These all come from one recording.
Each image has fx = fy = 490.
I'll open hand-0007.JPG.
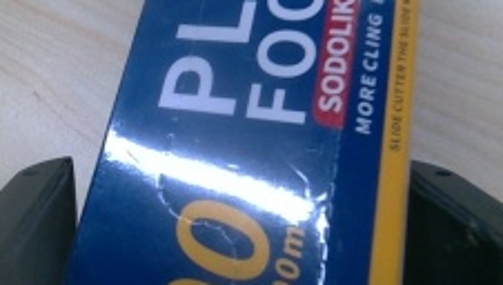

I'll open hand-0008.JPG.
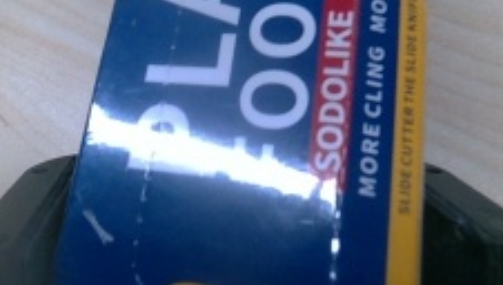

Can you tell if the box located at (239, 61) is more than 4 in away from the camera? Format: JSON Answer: {"estimate": false}
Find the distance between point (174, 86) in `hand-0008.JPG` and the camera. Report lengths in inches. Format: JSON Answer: {"estimate_in": 3.1}
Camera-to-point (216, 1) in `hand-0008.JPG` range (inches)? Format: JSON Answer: {"estimate_in": 3.3}
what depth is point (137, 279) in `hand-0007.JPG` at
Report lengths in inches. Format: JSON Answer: {"estimate_in": 2.5}
